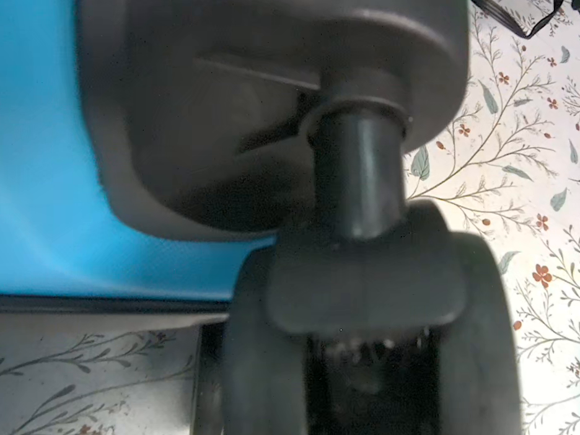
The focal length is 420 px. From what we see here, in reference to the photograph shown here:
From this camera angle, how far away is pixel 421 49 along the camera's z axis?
0.204 ft

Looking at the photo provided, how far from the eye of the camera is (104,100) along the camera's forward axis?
6.7cm

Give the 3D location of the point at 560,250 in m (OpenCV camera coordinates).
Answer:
(0.238, 0.028, 0.332)

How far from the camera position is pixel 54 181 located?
0.080 meters

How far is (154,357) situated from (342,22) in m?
0.226

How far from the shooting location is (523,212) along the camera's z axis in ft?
1.094

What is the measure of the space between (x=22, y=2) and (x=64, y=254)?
45mm

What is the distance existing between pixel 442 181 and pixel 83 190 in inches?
11.41

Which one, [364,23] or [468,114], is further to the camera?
[468,114]

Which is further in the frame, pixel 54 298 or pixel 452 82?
pixel 54 298

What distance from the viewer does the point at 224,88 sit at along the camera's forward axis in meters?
0.066

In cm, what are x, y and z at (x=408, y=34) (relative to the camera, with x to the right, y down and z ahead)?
(1.8, -2.6, 6.0)

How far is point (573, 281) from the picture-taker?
12.81 inches

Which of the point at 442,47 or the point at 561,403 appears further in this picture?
the point at 561,403

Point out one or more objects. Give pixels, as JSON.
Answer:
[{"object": "black caster wheel", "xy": [470, 355]}]

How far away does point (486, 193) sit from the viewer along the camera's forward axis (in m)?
0.330

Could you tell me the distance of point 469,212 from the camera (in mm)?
322
